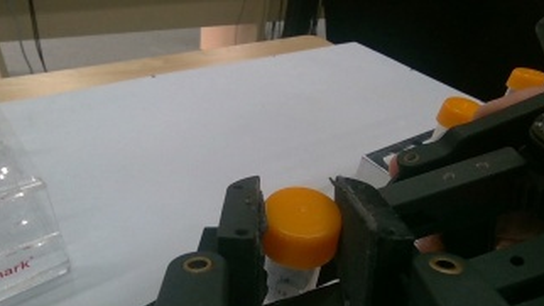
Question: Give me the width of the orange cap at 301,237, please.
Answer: Something like 1.8 centimetres.

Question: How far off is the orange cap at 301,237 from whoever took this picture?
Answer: The depth is 8.9 centimetres.

